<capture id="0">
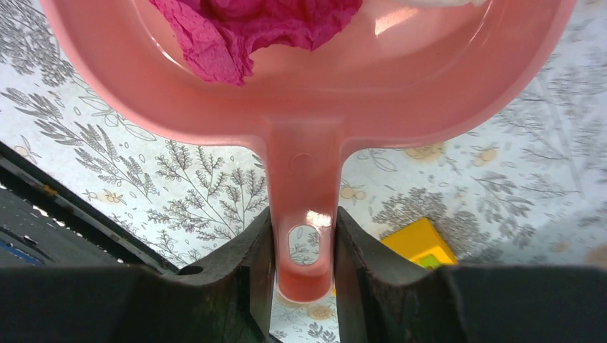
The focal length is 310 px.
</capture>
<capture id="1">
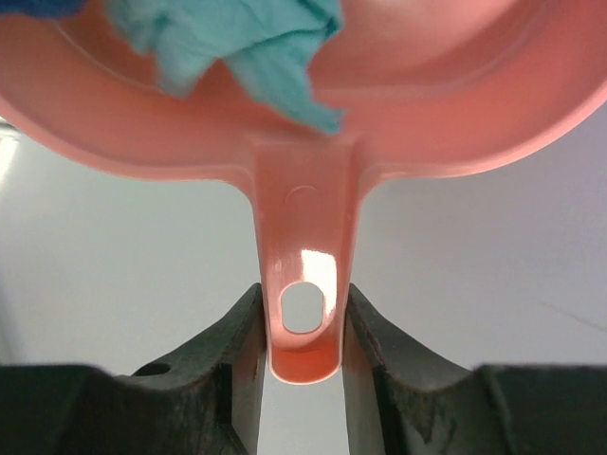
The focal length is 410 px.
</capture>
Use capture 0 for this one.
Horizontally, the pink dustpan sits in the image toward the right.
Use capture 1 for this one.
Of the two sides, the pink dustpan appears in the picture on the right.
